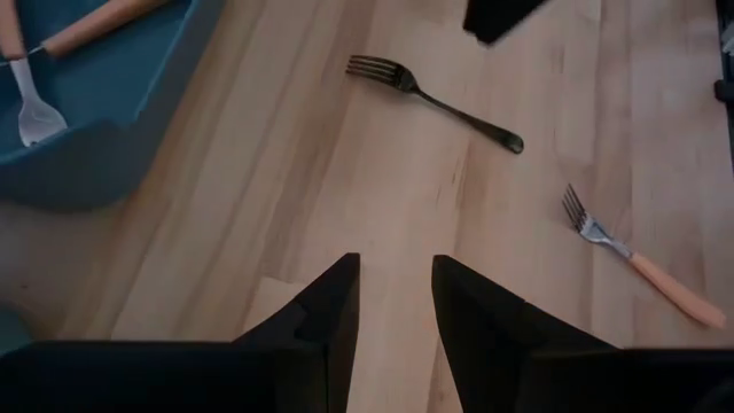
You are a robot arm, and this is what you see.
Measured along the approach axis, the fingertips are short of the handle @ 696,308 by 7.7 in.
In the left-right direction, the blue bin @ 112,85 is displaced from the claw by 7.2 in to the left.
The horizontal and vertical correction to target the dark fork @ 379,69 is 0.1 in to the left and 2.4 in up.
Getting the TCP in line with the handle @ 696,308 takes 11.6 in to the right and 5.8 in down.
Aiming the end effector at the blue bin @ 112,85 requires, in the camera image, a move up.
The remaining forward travel before the fingers are even with the dark fork @ 379,69 is 9.2 in.
